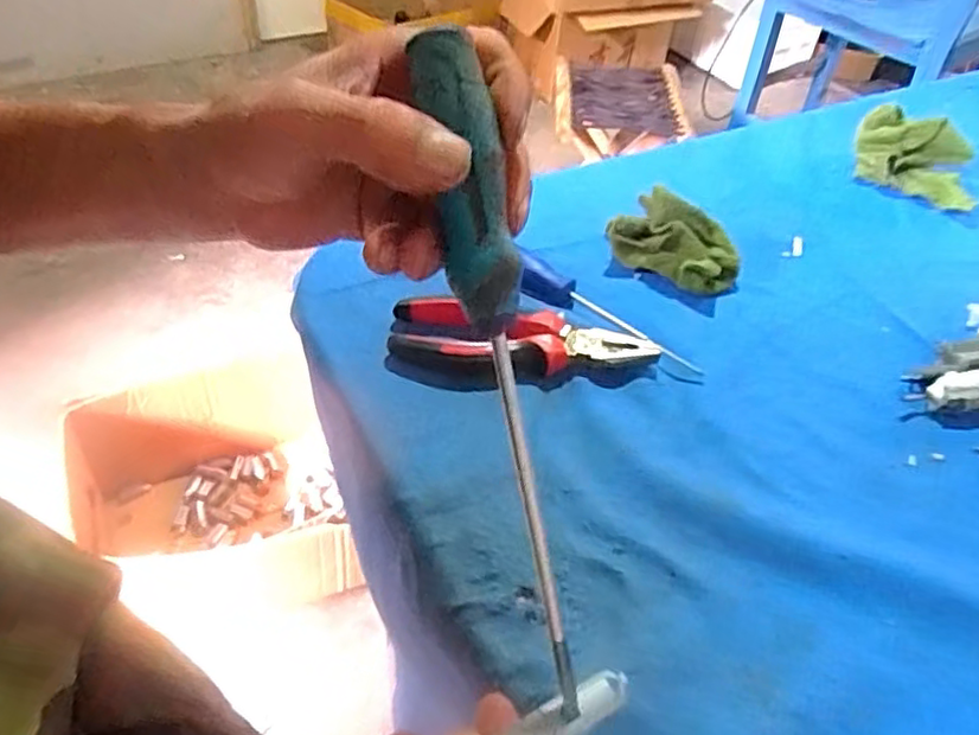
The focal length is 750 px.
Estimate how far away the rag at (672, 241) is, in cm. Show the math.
Opposite edges: (616, 216), (734, 286)
True size across the view ≈ 9.6 cm
Size in pixels = √((734 - 616)² + (286 - 216)²) = 137 px
Distance = focal length · true size / size in pixels = 750 · 9.6 / 137 = 52.6 cm
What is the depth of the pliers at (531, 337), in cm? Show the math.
Opposite edges: (392, 324), (657, 360)
True size across the view ≈ 16.2 cm
Size in pixels = √((657 - 392)² + (360 - 324)²) = 267 px
Distance = focal length · true size / size in pixels = 750 · 16.2 / 267 = 45.5 cm
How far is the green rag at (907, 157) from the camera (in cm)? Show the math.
Opposite edges: (854, 156), (976, 202)
True size across the view ≈ 11.0 cm
Size in pixels = √((976 - 854)² + (202 - 156)²) = 130 px
Distance = focal length · true size / size in pixels = 750 · 11.0 / 130 = 63.5 cm
